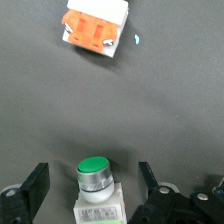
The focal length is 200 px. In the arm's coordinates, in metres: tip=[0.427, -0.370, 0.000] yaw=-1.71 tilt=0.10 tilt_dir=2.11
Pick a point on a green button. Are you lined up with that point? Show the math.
Green button: pixel (96, 188)
Where the gripper would land: (94, 178)
Error right in the image ≈ 0.004 m
Error up in the image ≈ 0.001 m
Image right, in the arm's axes = (cos(yaw), sin(yaw)) = (cos(-1.71), sin(-1.71)) = (-0.139, -0.990)
Image up, in the arm's axes = (-sin(yaw), cos(yaw)) = (0.990, -0.139)
Move = error right * image right + error up * image up = 0.004 * (-0.139, -0.990) + 0.001 * (0.990, -0.139) = (0.000, -0.004) m
New position = tip + move = (0.427, -0.370) + (0.000, -0.004) = (0.427, -0.374) m
Length of the move = sqrt(0.000^2 + (-0.004)^2) = 0.004 m
Lined up (within 0.02 m)? 0.004 < 0.02, so yes
